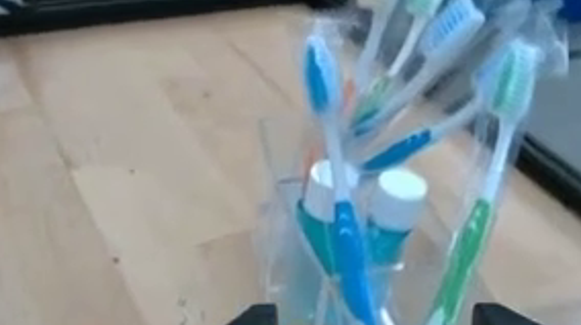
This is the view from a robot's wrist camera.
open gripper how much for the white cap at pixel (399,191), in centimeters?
About 2.2 centimeters.

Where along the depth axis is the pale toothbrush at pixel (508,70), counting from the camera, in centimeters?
26.7 centimeters or so.

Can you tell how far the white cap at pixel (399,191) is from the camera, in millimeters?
Maybe 296 millimeters.

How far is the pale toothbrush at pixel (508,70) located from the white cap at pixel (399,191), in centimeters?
Around 6.9 centimeters.

